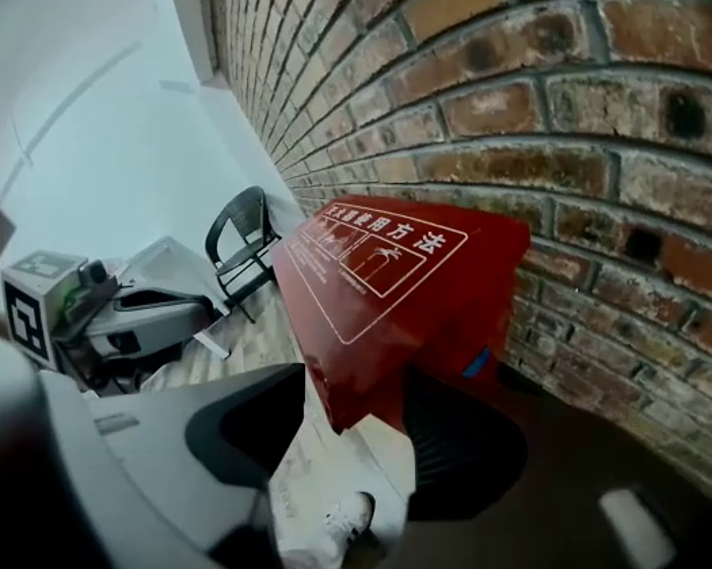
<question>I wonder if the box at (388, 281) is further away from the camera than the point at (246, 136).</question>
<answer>Nope</answer>
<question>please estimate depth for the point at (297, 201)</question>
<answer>~1239 mm</answer>
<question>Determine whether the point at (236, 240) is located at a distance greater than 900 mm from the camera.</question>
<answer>Yep</answer>
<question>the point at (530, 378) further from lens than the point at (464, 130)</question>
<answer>Yep</answer>
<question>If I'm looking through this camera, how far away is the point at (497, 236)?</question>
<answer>~131 mm</answer>
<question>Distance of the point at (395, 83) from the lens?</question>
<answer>~194 mm</answer>
